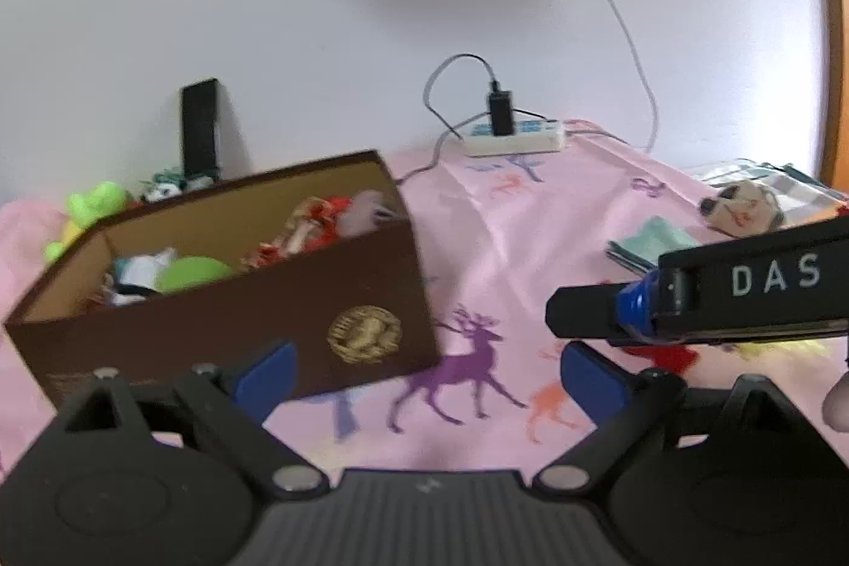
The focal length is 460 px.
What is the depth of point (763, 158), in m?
0.987
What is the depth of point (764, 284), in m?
0.065
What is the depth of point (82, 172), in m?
0.673
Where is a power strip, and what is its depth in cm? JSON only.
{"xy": [532, 135], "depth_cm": 70.0}
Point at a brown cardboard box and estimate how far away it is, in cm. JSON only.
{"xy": [318, 298], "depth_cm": 26.0}
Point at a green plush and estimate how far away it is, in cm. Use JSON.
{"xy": [192, 270], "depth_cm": 33.7}
